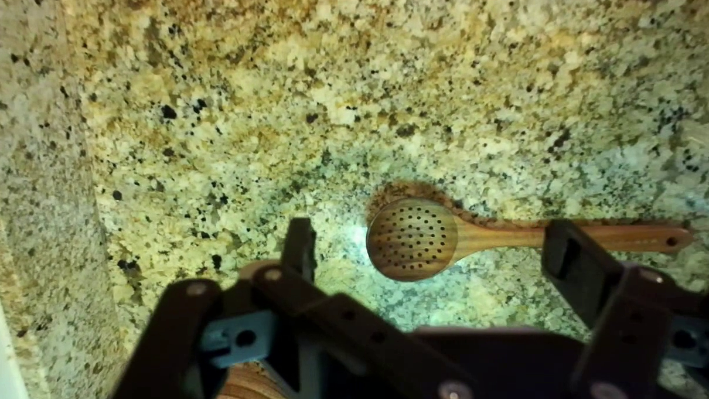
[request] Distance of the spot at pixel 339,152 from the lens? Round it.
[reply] It's 37 cm away.
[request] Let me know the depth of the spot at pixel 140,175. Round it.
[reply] Close to 39 cm.
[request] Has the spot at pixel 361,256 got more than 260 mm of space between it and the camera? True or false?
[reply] True
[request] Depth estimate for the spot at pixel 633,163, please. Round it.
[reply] Around 36 cm.
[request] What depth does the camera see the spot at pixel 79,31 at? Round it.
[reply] About 34 cm from the camera.
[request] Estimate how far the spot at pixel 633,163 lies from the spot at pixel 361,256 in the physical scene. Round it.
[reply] It's about 24 cm.
